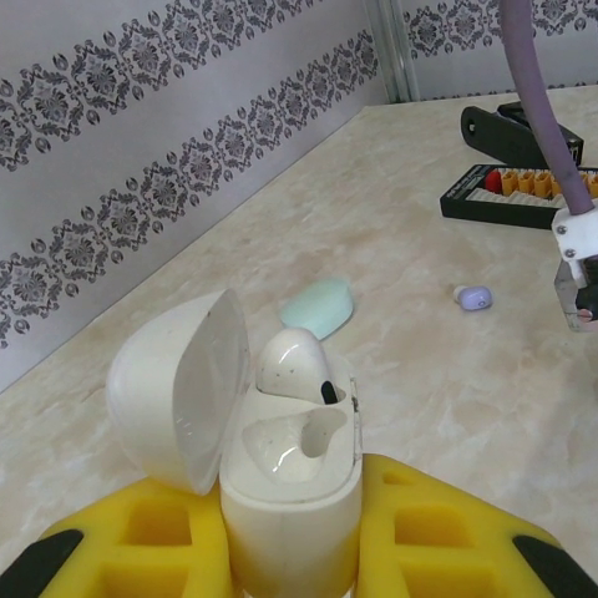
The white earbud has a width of 0.5 in.
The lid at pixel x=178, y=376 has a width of 0.8 in.
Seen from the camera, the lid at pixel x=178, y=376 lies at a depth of 2.7 in.
